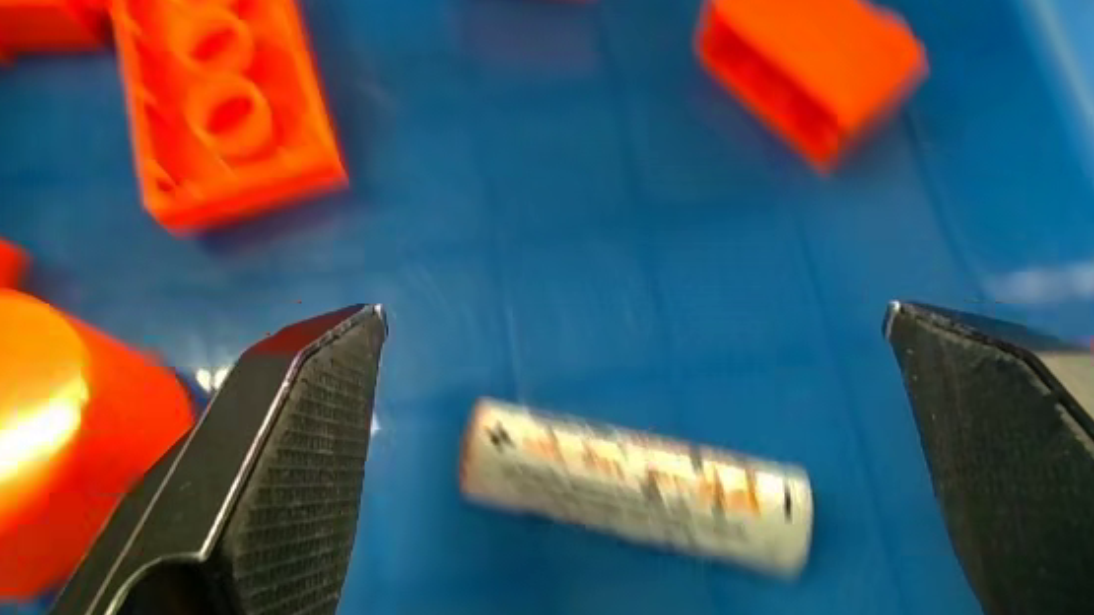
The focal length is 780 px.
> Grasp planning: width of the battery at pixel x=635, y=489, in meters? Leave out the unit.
0.016
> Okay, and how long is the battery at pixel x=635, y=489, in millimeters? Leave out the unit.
53
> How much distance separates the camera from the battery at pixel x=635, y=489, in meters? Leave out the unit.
0.114
